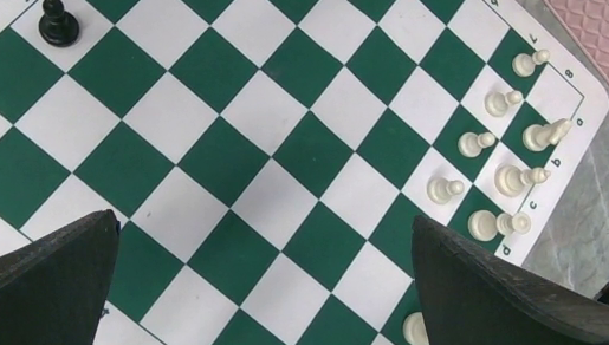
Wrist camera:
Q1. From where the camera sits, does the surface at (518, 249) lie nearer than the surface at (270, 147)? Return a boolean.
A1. false

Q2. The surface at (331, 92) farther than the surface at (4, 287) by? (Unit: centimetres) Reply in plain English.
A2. Relative to the camera, the surface at (331, 92) is deeper than the surface at (4, 287) by 21.7 cm.

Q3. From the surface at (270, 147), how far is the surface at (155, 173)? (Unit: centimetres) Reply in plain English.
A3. Measured in 3D, the distance from the surface at (270, 147) to the surface at (155, 173) is 6.5 cm.

